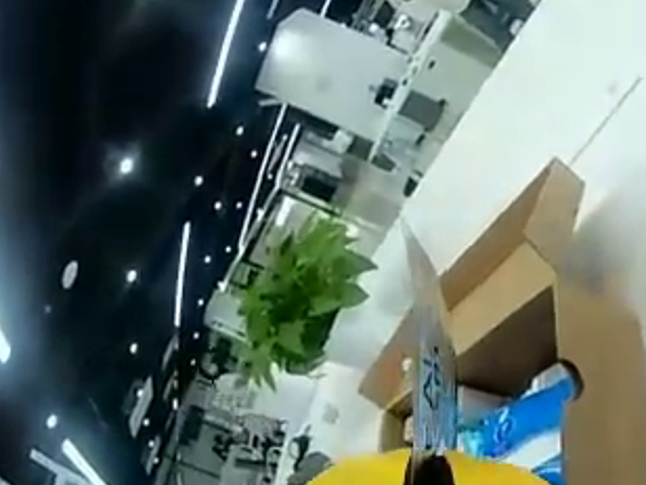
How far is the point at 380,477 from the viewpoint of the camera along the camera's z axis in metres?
0.091

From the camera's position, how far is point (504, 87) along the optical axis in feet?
2.765

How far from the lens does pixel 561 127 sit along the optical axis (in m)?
0.518

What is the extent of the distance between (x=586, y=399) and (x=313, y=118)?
18.903ft

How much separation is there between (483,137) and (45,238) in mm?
2807

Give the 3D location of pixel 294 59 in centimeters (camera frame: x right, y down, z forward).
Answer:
(-44.4, -236.3, 543.7)

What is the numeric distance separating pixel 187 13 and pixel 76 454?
13.303ft

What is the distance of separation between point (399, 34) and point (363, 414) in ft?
17.488

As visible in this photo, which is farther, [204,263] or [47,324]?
[204,263]

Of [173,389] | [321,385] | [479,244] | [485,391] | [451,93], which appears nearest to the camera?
[485,391]

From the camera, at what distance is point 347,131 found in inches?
223.32

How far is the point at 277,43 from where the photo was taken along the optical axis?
17.630 ft

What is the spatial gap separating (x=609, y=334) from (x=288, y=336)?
601mm

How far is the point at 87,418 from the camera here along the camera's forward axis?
3.786 meters

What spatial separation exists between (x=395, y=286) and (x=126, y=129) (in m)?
2.830

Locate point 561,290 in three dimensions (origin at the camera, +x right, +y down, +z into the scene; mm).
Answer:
(150, 31, 250)

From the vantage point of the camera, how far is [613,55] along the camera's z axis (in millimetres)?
436

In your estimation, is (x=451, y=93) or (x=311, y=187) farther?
(x=311, y=187)

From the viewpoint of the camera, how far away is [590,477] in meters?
0.169

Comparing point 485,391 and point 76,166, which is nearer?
point 485,391

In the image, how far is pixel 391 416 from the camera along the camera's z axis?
463 millimetres

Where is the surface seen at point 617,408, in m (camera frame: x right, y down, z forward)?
(0.168, 0.098, 0.203)

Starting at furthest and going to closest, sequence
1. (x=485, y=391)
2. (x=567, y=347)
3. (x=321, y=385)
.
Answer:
1. (x=321, y=385)
2. (x=485, y=391)
3. (x=567, y=347)
